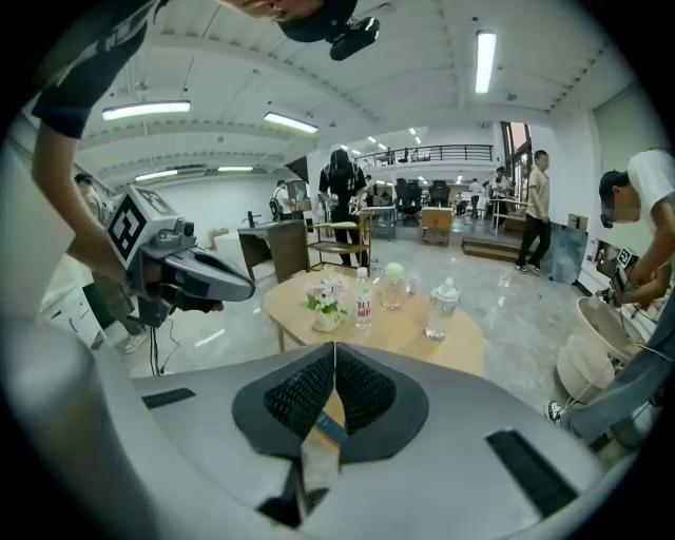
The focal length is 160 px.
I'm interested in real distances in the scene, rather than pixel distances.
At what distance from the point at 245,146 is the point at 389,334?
196.09 inches

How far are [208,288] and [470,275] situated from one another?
8.576 feet

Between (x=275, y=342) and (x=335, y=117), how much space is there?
3.745 m

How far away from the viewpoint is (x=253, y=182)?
488.6 centimetres

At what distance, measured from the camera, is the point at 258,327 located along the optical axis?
1200 millimetres

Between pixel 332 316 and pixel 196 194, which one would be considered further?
pixel 196 194

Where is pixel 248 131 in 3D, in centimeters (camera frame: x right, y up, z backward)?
(-183.2, 274.4, -244.3)

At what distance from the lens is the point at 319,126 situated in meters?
2.768

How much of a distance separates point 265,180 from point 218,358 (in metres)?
5.890

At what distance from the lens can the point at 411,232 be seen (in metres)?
3.425

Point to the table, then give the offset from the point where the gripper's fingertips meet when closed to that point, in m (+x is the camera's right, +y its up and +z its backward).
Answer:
[464, 343], offset (0.448, -0.221, -0.326)

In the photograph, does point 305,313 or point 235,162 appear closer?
point 305,313

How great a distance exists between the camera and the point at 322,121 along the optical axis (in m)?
2.610

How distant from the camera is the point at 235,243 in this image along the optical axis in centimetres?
240.2

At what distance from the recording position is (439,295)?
42.4 centimetres

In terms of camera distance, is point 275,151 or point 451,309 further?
point 275,151

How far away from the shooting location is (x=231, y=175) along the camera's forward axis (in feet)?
14.364

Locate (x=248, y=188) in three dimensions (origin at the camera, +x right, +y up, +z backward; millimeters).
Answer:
(-3116, 2671, -4838)
